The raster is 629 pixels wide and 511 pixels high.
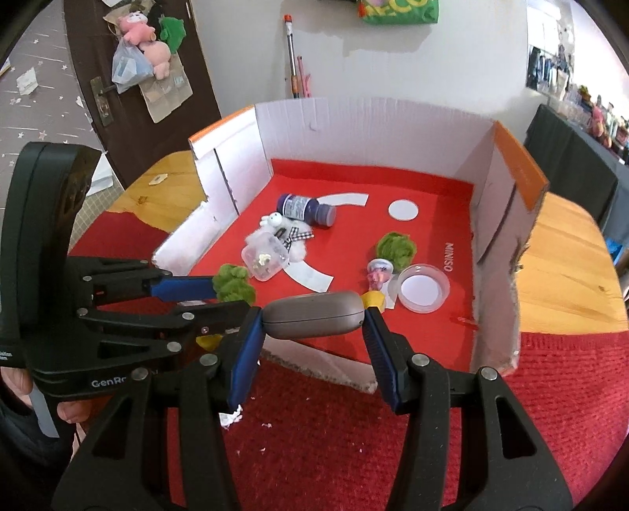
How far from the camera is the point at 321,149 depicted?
0.271m

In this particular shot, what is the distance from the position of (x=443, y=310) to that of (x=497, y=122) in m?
0.179

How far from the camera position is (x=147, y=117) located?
2.897ft

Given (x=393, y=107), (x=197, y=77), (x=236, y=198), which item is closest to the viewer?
(x=393, y=107)

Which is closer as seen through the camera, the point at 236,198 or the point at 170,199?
the point at 236,198

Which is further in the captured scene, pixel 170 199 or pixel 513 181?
pixel 170 199

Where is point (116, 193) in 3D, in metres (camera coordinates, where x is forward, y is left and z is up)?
(0.813, 0.879, 0.262)

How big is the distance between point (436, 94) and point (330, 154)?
3.259 ft

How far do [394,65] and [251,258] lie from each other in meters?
1.123

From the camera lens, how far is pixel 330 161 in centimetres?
27.7

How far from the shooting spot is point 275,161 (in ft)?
0.998

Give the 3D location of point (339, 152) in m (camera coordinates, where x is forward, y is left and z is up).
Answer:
(0.265, -0.033, 0.114)

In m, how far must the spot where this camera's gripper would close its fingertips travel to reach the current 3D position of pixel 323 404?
0.065

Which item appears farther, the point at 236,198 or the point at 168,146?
the point at 168,146

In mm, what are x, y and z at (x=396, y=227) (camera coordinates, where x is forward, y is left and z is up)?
(229, -83, 23)

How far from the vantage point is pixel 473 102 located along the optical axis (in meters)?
0.776

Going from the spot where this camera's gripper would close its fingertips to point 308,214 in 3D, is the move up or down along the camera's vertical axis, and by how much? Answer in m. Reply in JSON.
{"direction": "up", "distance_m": 0.072}

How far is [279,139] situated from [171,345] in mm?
264

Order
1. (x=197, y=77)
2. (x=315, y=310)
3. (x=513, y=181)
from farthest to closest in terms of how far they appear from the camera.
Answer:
(x=197, y=77)
(x=513, y=181)
(x=315, y=310)

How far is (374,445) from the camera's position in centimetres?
11.2

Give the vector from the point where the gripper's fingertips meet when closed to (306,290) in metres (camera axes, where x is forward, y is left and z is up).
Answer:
(0.065, 0.006, 0.005)

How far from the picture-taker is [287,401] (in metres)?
0.140

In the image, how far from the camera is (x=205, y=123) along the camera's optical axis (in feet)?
4.197

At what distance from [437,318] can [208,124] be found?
1620 millimetres

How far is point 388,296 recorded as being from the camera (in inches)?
7.00

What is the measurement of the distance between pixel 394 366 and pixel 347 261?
143 mm

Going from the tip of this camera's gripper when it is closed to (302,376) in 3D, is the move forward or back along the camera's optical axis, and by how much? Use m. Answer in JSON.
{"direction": "forward", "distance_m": 0.022}
